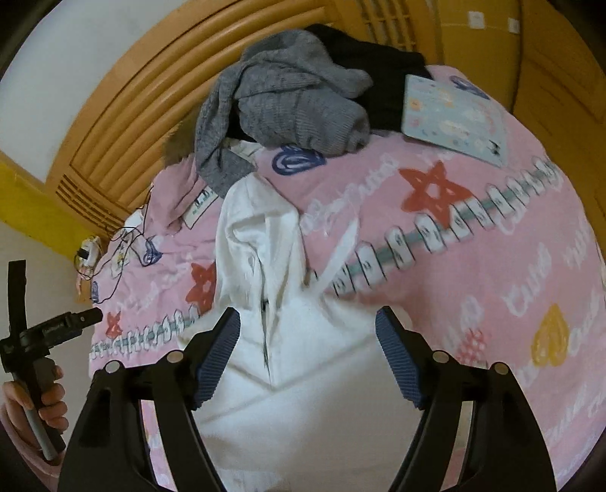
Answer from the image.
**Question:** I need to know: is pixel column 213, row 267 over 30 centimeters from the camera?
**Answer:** yes

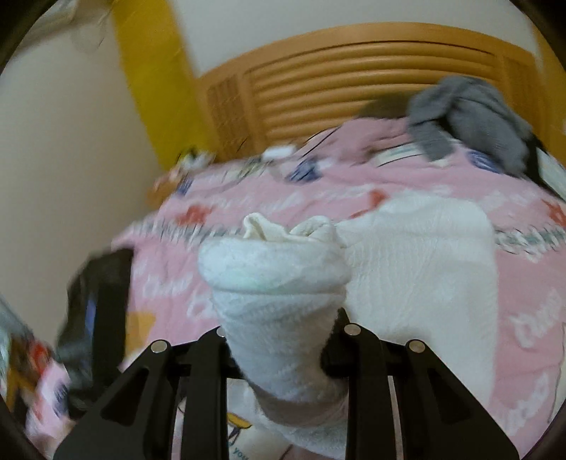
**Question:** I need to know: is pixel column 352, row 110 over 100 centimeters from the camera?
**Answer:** no

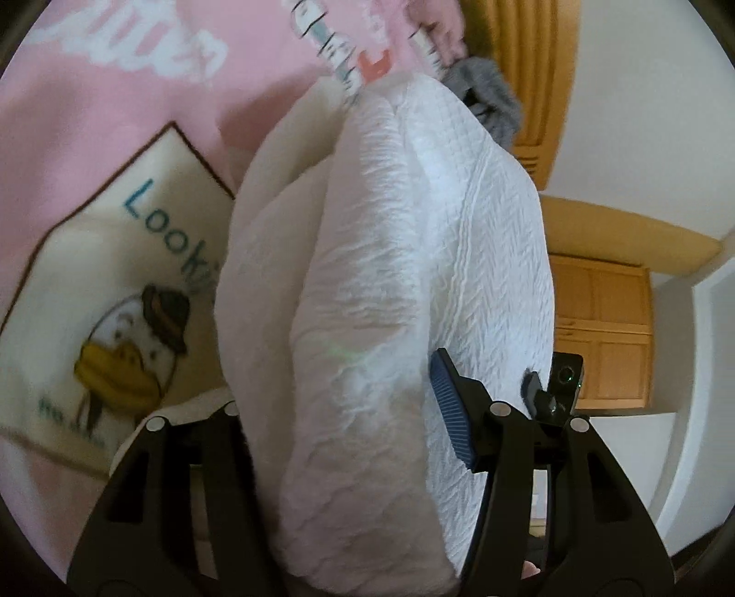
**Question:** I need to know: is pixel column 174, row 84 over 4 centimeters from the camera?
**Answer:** yes

